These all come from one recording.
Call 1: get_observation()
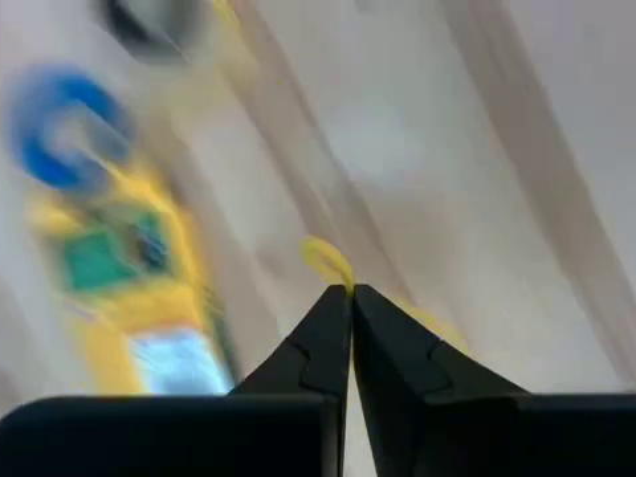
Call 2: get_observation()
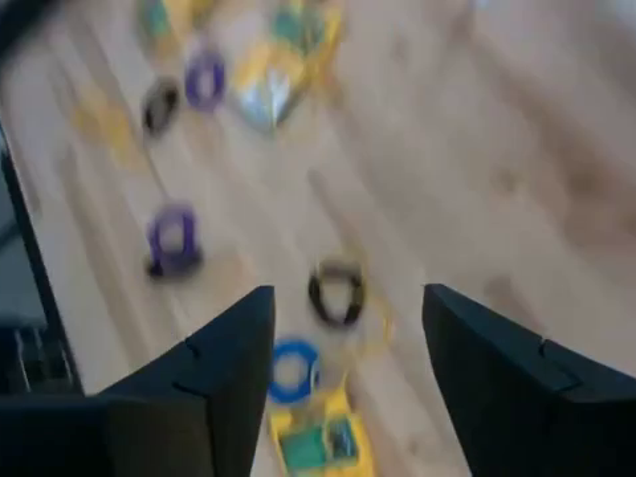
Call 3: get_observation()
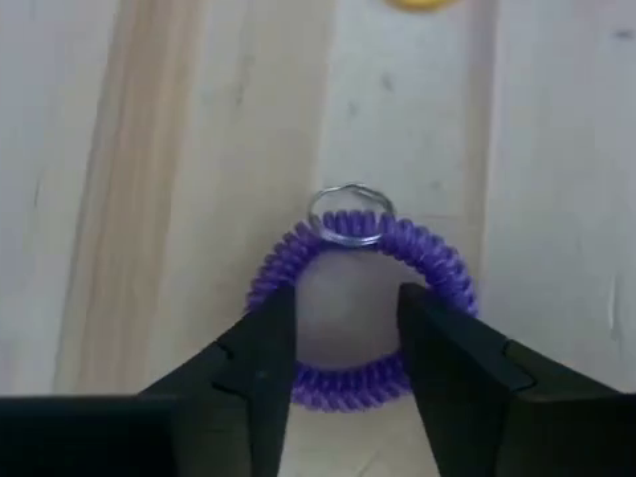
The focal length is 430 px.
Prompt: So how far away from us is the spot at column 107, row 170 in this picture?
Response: 126 mm.

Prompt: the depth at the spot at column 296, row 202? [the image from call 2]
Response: 376 mm.

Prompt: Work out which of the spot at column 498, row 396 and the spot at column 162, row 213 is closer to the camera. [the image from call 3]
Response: The spot at column 498, row 396.

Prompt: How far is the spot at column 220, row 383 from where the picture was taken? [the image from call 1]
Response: 194 mm.

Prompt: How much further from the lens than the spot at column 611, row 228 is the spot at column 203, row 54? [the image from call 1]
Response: 24 mm.

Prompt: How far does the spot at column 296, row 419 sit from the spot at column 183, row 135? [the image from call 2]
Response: 291 mm.

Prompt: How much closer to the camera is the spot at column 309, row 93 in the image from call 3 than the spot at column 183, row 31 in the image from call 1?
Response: 62 mm.

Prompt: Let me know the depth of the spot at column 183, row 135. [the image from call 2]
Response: 437 mm.

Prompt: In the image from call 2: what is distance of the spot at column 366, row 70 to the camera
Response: 366 mm.

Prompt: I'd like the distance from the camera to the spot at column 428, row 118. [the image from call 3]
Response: 106 mm.

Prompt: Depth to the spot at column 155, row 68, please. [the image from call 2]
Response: 466 mm.

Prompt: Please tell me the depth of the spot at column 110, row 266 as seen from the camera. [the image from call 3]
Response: 121 mm.

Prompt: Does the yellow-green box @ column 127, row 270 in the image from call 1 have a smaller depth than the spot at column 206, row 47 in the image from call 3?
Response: No.

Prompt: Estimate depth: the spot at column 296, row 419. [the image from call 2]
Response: 343 mm.

